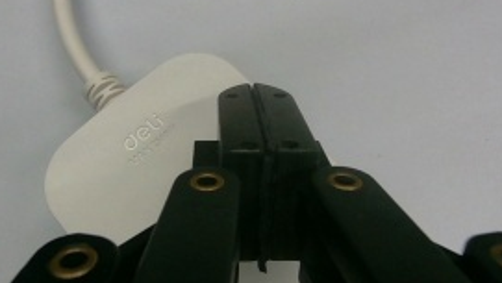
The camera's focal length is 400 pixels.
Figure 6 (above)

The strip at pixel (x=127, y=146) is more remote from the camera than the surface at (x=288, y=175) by 3.2 centimeters.
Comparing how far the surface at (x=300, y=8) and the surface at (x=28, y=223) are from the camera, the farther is the surface at (x=300, y=8).
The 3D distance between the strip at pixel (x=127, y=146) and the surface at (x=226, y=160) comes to 4.5 centimeters.
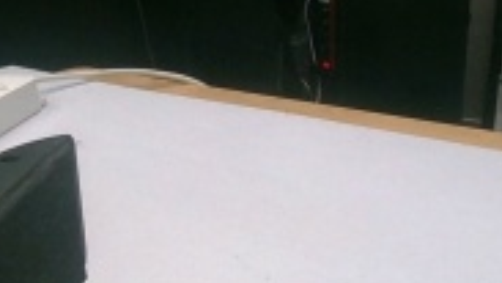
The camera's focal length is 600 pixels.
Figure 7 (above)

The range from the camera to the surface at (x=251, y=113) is 54.9 centimeters.
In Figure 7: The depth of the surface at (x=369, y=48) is 221.6 centimeters.
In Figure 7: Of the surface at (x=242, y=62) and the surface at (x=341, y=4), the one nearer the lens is the surface at (x=242, y=62).
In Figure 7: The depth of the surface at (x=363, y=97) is 228.4 centimeters.
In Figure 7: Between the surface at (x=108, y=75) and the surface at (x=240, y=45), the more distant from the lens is the surface at (x=240, y=45).
